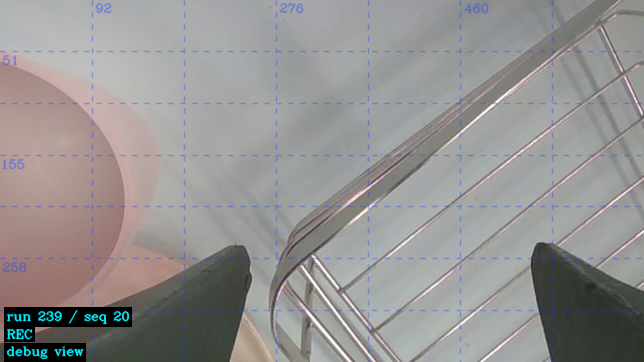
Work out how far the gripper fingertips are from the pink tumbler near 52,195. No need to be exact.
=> 172 millimeters
